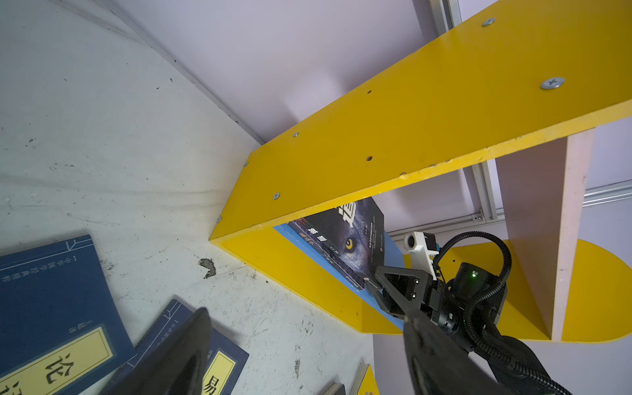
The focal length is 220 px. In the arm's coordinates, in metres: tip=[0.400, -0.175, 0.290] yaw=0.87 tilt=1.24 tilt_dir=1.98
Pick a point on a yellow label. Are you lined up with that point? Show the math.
Yellow label: at (49, 373)
Going straight down, the gripper lands at: (110, 333)
Gap right in the image ≈ -0.032 m
Gap up in the image ≈ -0.027 m
Image right, in the arm's axes = (cos(yaw), sin(yaw)) = (cos(0.87), sin(0.87)) = (0.645, 0.764)
Image up, in the arm's axes = (-sin(yaw), cos(yaw)) = (-0.764, 0.645)
Move = gap right · image right + gap up · image up = -0.032 · (0.645, 0.764) + (-0.027) · (-0.764, 0.645) = (0.000, -0.042) m
Target = tip + move = (0.400, -0.175) + (0.000, -0.042) = (0.400, -0.217) m
Distance to move = √(0.000² + (-0.042)²) = 0.042 m
Lined up (within 0.02 m)? 0.042 ≥ 0.02, so no
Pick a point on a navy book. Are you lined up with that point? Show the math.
Navy book: at (64, 339)
Going straight down, the gripper lands at: (110, 333)
Gap right in the image ≈ -0.031 m
Gap up in the image ≈ -0.004 m
Image right, in the arm's axes = (cos(yaw), sin(yaw)) = (cos(0.87), sin(0.87)) = (0.645, 0.764)
Image up, in the arm's axes = (-sin(yaw), cos(yaw)) = (-0.764, 0.645)
Move = gap right · image right + gap up · image up = -0.031 · (0.645, 0.764) + (-0.004) · (-0.764, 0.645) = (-0.017, -0.026) m
Target = tip + move = (0.400, -0.175) + (-0.017, -0.026) = (0.383, -0.201) m
Distance to move = √((-0.017)² + (-0.026)²) = 0.031 m
Lined up (within 0.02 m)? 0.031 ≥ 0.02, so no
